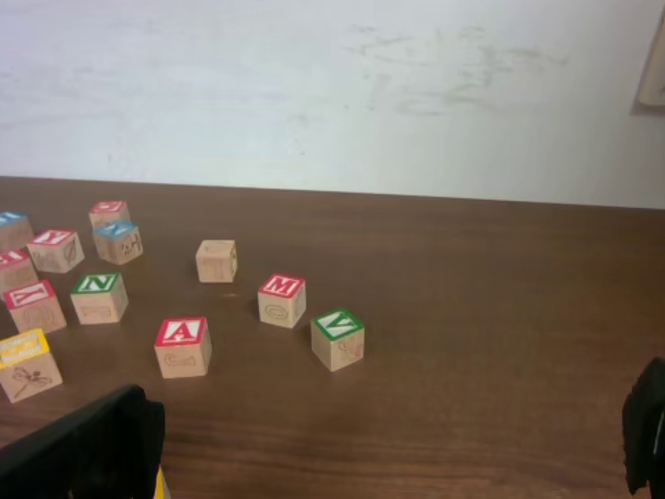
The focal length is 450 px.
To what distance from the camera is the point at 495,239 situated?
51.5cm

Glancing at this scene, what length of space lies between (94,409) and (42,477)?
1.5 cm

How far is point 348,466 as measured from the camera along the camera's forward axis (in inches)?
10.56

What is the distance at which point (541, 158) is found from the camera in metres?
0.575

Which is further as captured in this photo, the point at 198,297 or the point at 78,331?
the point at 198,297

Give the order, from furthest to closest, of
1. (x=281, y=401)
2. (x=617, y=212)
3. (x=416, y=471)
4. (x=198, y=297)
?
(x=617, y=212)
(x=198, y=297)
(x=281, y=401)
(x=416, y=471)

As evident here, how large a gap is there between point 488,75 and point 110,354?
0.493 meters

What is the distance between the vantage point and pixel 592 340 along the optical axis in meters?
0.360

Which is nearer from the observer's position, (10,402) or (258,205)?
(10,402)

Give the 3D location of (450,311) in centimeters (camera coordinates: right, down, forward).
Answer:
(10.7, 5.5, 39.7)

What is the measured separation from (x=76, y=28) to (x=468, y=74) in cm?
46.9

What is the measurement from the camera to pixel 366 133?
0.582 metres

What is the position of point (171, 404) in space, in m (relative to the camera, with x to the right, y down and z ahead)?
(-0.108, 0.104, 0.312)

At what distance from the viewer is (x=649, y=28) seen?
0.486 meters

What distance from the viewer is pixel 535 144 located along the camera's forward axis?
22.35 inches

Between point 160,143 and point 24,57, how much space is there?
0.177 metres

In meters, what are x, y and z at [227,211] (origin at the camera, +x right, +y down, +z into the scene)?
(-0.128, -0.047, 0.572)

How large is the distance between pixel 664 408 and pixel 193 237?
1.593 ft

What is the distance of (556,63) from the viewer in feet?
1.691

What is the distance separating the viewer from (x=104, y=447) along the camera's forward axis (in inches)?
3.09

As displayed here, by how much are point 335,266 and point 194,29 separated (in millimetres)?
331

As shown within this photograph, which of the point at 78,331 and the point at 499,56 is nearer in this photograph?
the point at 78,331

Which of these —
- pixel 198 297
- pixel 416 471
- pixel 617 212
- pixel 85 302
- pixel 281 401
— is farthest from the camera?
pixel 617 212
